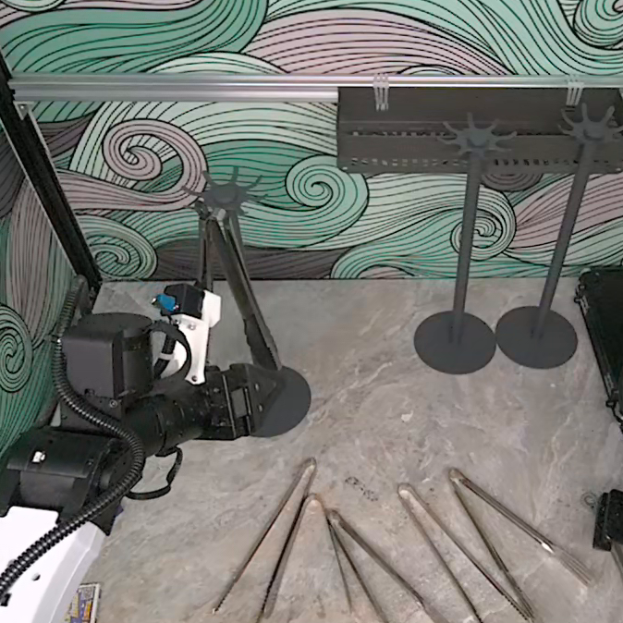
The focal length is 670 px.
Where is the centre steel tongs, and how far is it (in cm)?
(364, 568), 89.6 cm
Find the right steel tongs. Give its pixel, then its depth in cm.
(410, 516), 94.2 cm
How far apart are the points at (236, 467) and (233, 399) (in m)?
0.421
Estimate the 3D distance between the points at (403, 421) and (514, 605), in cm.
31.3
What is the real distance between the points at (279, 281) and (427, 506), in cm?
53.3
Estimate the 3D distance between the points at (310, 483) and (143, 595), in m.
0.259
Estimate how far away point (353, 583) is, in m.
0.878
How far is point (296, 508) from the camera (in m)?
0.943
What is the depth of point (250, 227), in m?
1.198
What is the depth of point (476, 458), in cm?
100.6
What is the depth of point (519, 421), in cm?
105.1
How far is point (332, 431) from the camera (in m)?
1.038
